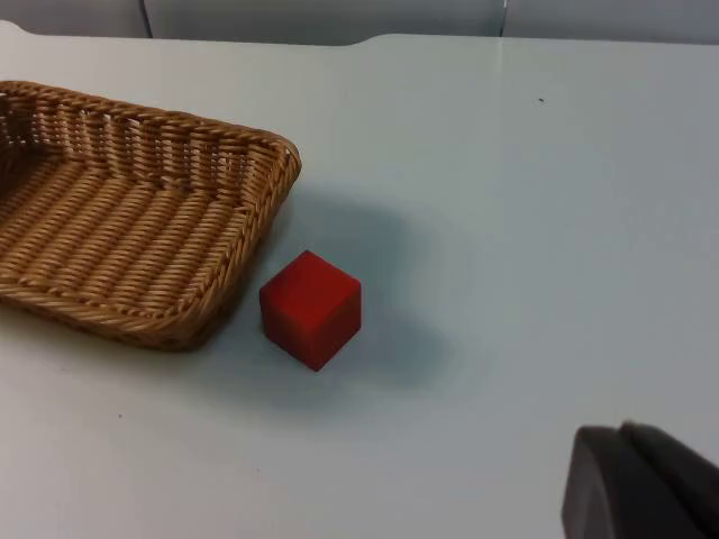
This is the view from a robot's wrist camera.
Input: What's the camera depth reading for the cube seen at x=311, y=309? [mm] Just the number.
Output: 432
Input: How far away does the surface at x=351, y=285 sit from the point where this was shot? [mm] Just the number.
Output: 444
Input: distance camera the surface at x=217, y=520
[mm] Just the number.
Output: 390
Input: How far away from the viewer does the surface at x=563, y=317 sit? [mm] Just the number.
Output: 485
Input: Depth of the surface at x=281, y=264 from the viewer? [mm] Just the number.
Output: 523
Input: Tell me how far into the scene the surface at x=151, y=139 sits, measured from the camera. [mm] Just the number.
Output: 550
